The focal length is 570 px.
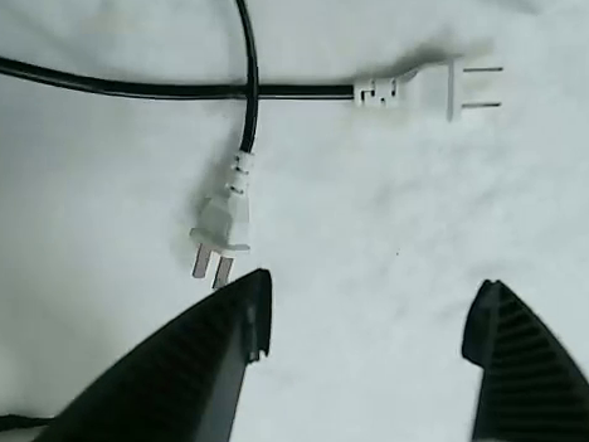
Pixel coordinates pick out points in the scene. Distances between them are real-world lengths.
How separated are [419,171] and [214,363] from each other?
0.145 m

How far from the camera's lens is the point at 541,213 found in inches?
9.24

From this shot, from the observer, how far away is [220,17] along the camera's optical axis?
19.9cm

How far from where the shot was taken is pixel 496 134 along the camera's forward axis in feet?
0.725

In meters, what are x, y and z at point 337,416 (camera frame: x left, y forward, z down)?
(-0.020, 0.264, 0.089)

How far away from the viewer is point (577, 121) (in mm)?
221

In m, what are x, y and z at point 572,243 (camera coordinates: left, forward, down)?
(-0.116, 0.240, 0.009)

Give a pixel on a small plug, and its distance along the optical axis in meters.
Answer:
[224,218], 0.225 meters

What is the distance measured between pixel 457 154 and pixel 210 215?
9.9cm

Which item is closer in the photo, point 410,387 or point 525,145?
point 525,145

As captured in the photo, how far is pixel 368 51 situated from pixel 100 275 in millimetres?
137

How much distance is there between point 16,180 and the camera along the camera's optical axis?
215 millimetres

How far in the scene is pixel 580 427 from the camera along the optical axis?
0.086 m

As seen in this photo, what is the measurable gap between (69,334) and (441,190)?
164mm

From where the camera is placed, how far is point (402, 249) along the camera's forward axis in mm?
236

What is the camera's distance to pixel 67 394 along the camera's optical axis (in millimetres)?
251
